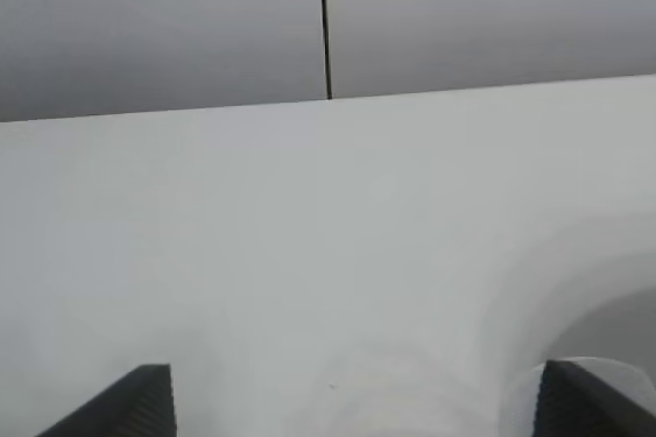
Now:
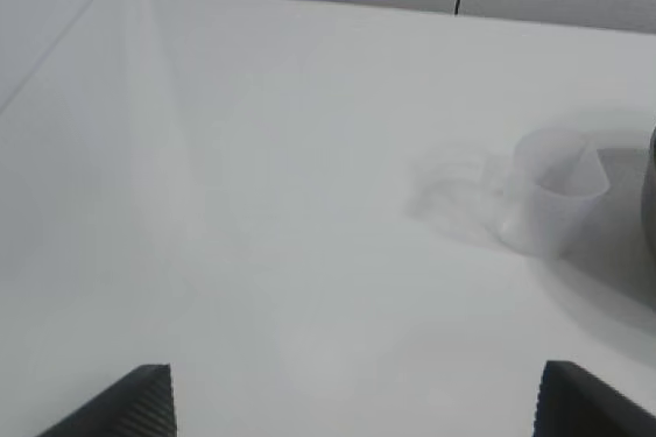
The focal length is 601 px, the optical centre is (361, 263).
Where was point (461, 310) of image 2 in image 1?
out of view
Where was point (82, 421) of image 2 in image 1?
on the gripper
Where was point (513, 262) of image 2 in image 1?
out of view
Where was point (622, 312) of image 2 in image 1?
out of view
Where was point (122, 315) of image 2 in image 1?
out of view
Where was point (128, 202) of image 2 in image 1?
out of view
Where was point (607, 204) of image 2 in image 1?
out of view
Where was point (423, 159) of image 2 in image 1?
[336, 425]
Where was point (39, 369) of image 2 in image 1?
out of view
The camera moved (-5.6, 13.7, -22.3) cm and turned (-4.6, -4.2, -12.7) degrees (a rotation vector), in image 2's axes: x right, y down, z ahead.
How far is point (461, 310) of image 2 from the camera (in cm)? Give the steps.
In image 1: out of view, so can't triangulate
Estimated depth ≈ 42.5 cm
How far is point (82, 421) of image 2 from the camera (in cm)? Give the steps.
In image 1: it moves with the camera, so can't triangulate
Estimated depth ≈ 9.5 cm
